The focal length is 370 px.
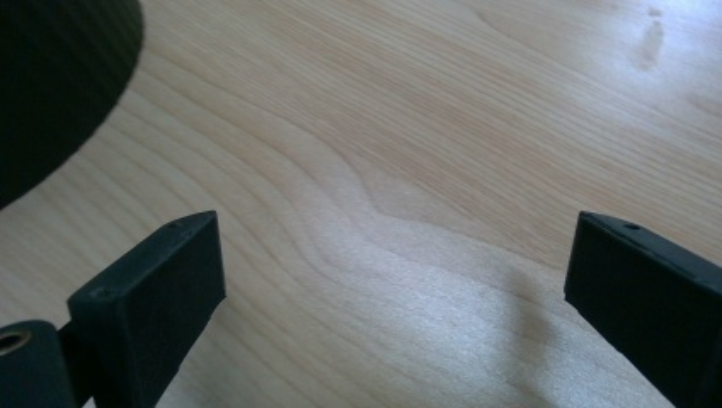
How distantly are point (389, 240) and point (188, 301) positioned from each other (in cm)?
7.1

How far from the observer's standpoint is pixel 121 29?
164mm

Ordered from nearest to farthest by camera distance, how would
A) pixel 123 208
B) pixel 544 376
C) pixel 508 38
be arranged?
pixel 544 376
pixel 123 208
pixel 508 38

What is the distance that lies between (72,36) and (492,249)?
17.3 centimetres

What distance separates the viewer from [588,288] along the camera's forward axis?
0.083 m

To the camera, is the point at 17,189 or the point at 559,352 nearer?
the point at 559,352

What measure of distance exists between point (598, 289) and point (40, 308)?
0.167 meters

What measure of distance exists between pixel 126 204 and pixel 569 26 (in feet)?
0.657

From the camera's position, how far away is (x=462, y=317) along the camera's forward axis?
11.7 centimetres

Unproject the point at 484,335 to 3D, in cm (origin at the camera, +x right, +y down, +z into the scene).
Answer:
(3.8, 4.1, 11.4)

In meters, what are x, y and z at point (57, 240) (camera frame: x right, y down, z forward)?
(-0.112, 0.014, 0.135)

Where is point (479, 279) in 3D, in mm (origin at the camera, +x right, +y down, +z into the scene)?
(39, 25, 121)

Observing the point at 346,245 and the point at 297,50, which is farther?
the point at 297,50

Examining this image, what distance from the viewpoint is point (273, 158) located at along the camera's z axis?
0.478 ft

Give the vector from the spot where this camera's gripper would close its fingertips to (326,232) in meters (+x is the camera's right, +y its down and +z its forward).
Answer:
(-0.021, 0.004, 0.019)

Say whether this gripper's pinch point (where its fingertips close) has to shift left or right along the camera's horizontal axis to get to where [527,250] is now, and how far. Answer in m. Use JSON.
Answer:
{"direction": "right", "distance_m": 0.047}

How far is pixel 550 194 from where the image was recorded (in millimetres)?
132

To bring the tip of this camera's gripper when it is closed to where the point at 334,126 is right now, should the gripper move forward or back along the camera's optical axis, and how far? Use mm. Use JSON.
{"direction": "forward", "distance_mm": 38}

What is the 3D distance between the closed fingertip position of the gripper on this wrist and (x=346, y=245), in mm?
23

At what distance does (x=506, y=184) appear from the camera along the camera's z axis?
5.31 inches

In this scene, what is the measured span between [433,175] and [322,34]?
89 millimetres

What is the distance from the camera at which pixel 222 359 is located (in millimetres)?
115

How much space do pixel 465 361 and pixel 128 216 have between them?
129 millimetres

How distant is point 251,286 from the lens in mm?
124

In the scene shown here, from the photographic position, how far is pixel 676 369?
6.4cm

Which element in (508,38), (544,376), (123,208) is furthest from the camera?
(508,38)

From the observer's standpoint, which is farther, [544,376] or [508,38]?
[508,38]
